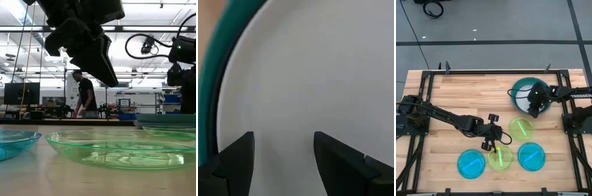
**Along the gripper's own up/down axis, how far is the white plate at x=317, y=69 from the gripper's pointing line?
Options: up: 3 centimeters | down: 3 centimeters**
up: 3 centimeters

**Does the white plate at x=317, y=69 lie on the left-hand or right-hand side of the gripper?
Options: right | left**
right

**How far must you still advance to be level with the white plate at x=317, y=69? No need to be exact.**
3 centimeters

